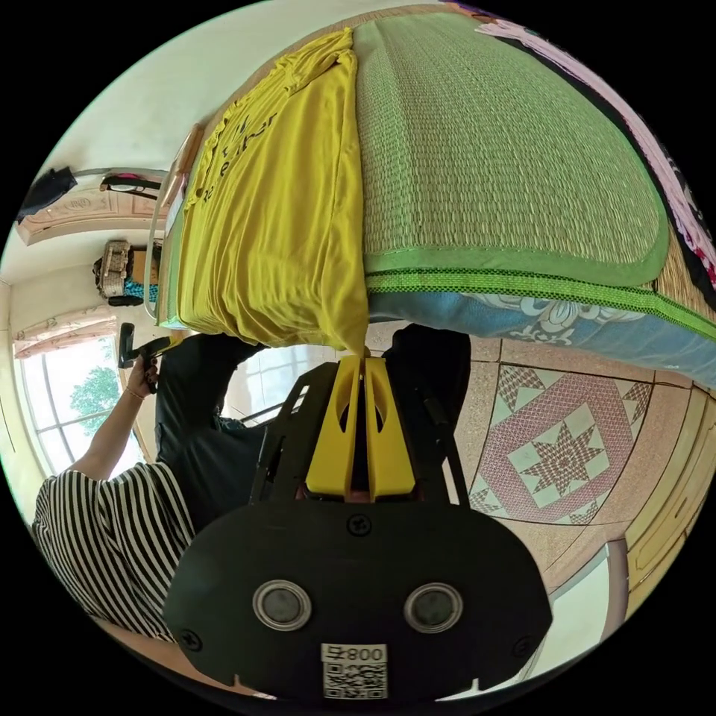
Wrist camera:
Prompt: How far does the spot at (505, 372) lie from the point of view of this shot, in inches? Format: JSON
Response: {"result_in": 23.2}

Prompt: In this picture, how far from the camera is the spot at (476, 402), in inches? Format: JSON
Response: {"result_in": 25.9}

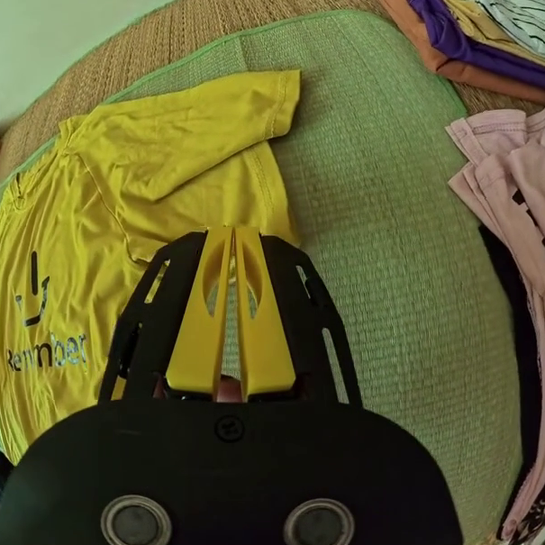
Prompt: How far does the spot at (393, 436) lie from the point of view of this shot, in inches? Format: JSON
Response: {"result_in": 2.0}

Prompt: In this picture, how far from the camera is the spot at (204, 189), in inches? Format: JSON
Response: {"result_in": 9.8}

